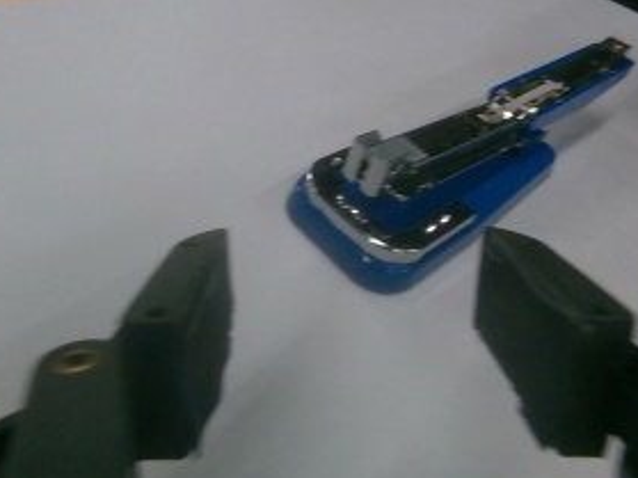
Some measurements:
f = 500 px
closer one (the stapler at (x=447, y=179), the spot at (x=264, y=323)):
the spot at (x=264, y=323)
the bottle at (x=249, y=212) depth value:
not visible
